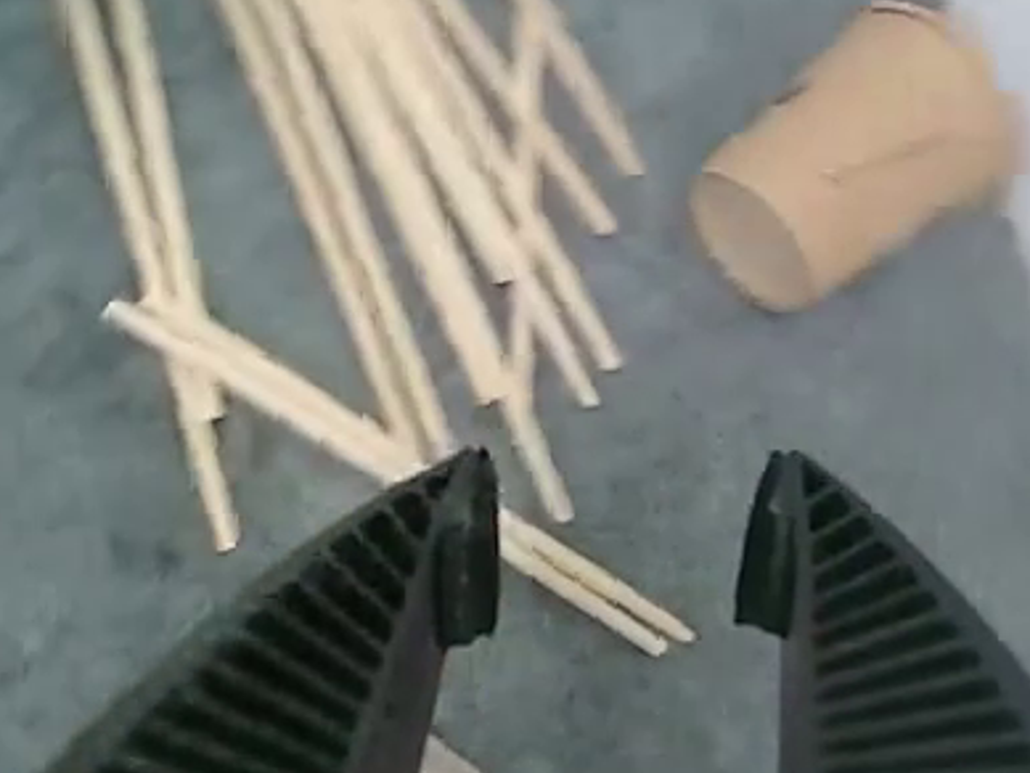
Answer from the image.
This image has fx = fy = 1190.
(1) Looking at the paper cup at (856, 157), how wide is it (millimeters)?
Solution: About 61 millimeters.
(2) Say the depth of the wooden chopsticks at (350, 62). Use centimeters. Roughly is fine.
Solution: About 33 centimeters.
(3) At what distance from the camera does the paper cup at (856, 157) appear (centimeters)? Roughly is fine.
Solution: About 35 centimeters.
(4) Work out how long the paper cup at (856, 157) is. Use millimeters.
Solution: About 104 millimeters.
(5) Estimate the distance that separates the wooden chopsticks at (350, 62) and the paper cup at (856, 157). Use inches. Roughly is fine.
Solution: About 6 inches.
